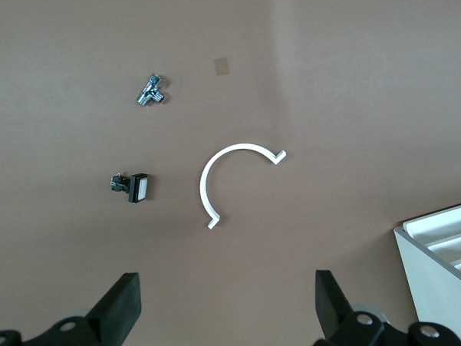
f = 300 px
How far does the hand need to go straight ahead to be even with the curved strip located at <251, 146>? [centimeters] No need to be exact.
39 centimeters

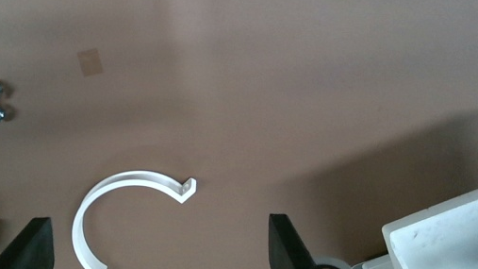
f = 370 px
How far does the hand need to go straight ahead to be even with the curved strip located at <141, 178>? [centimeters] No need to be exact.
28 centimeters

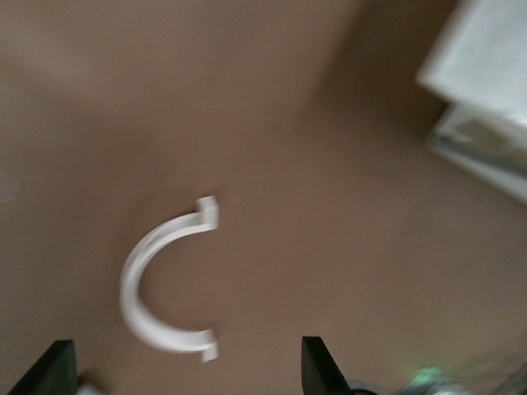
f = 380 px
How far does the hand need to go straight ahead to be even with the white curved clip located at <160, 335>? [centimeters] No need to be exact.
25 centimeters

